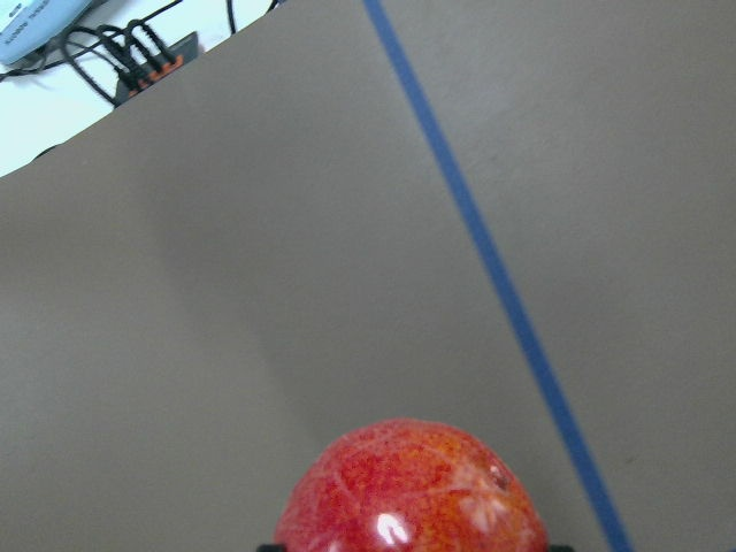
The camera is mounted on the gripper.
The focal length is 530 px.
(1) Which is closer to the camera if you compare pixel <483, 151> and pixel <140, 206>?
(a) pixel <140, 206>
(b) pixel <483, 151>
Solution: (b)
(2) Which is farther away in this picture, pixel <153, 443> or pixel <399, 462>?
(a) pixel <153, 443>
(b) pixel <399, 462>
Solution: (a)
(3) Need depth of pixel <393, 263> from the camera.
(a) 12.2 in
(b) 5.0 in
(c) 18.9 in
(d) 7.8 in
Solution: (a)
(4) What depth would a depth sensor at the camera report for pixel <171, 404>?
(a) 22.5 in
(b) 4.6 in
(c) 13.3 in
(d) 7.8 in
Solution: (c)
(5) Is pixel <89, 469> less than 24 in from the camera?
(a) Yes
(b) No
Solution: (a)
